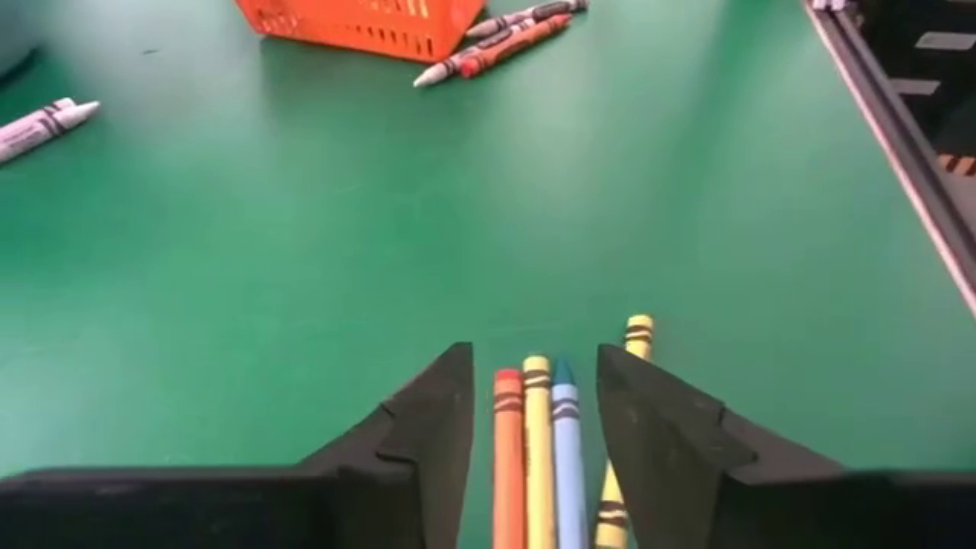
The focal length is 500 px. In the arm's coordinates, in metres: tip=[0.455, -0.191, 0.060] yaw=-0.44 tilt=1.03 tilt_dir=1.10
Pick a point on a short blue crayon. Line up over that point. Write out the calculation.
Short blue crayon: at (571, 493)
Spot straight below the gripper: (517, 448)
Offset right in the image ≈ 0.014 m
Offset up in the image ≈ -0.014 m
Image right, in the arm's axes = (cos(yaw), sin(yaw)) = (cos(-0.44), sin(-0.44)) = (0.905, -0.426)
Image up, in the arm's axes = (-sin(yaw), cos(yaw)) = (0.426, 0.905)
Move = offset right * image right + offset up * image up = 0.014 * (0.905, -0.426) + (-0.014) * (0.426, 0.905) = (0.007, -0.019) m
Target = tip + move = (0.455, -0.191) + (0.007, -0.019) = (0.462, -0.210) m
Length of the move = sqrt(0.007^2 + (-0.019)^2) = 0.02025 m
Already lined up (within 0.02 m)? 0.02025 >= 0.02, so no
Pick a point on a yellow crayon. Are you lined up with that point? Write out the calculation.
Yellow crayon: at (537, 374)
Spot straight below the gripper: (517, 448)
Offset right in the image ≈ 0.007 m
Offset up in the image ≈ 0.023 m
Image right, in the arm's axes = (cos(yaw), sin(yaw)) = (cos(-0.44), sin(-0.44)) = (0.905, -0.426)
Image up, in the arm's axes = (-sin(yaw), cos(yaw)) = (0.426, 0.905)
Move = offset right * image right + offset up * image up = 0.007 * (0.905, -0.426) + 0.023 * (0.426, 0.905) = (0.016, 0.018) m
Target = tip + move = (0.455, -0.191) + (0.016, 0.018) = (0.471, -0.173) m
Length of the move = sqrt(0.016^2 + 0.018^2) = 0.024 m
Lined up (within 0.02 m)? 0.024 >= 0.02, so no
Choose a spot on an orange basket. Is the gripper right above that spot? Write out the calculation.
Orange basket: at (412, 29)
Spot straight below the gripper: (517, 448)
Offset right in the image ≈ -0.052 m
Offset up in the image ≈ 0.218 m
Image right, in the arm's axes = (cos(yaw), sin(yaw)) = (cos(-0.44), sin(-0.44)) = (0.905, -0.426)
Image up, in the arm's axes = (-sin(yaw), cos(yaw)) = (0.426, 0.905)
Move = offset right * image right + offset up * image up = -0.052 * (0.905, -0.426) + 0.218 * (0.426, 0.905) = (0.046, 0.219) m
Target = tip + move = (0.455, -0.191) + (0.046, 0.219) = (0.501, 0.028) m
Length of the move = sqrt(0.046^2 + 0.219^2) = 0.224 m
Lined up (within 0.02 m)? 0.224 >= 0.02, so no
